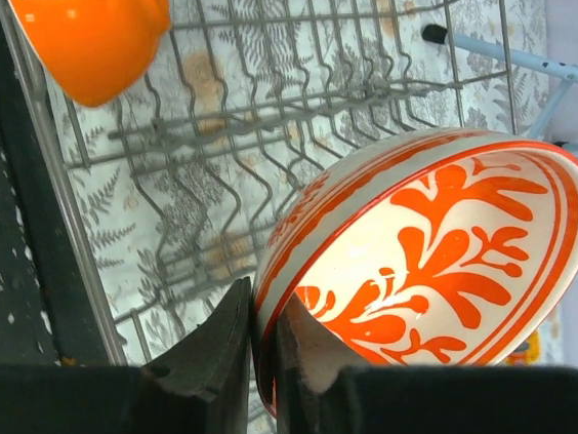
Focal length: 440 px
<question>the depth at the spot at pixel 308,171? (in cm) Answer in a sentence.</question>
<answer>The picture puts the spot at pixel 308,171 at a depth of 42.3 cm.</answer>
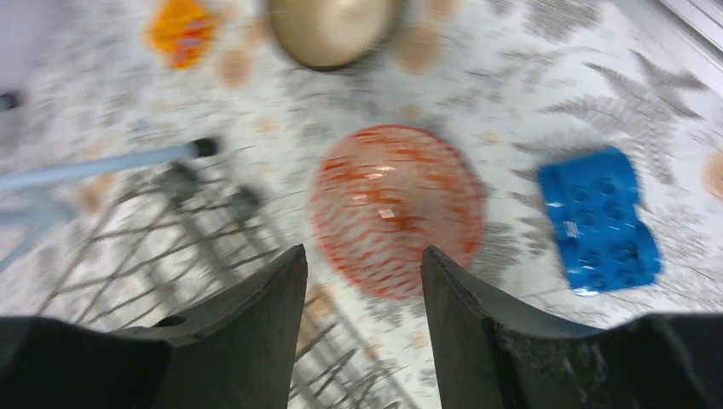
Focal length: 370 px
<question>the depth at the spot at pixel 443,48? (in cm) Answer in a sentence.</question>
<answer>The picture puts the spot at pixel 443,48 at a depth of 29.2 cm.</answer>
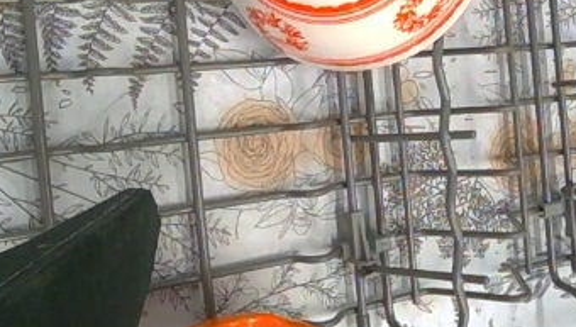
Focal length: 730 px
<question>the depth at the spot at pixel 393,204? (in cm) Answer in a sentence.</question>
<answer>The picture puts the spot at pixel 393,204 at a depth of 35.2 cm.</answer>
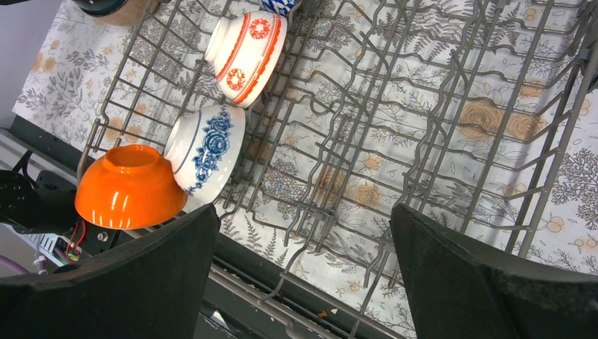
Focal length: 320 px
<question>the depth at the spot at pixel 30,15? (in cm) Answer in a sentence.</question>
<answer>The picture puts the spot at pixel 30,15 at a depth of 60.1 cm.</answer>
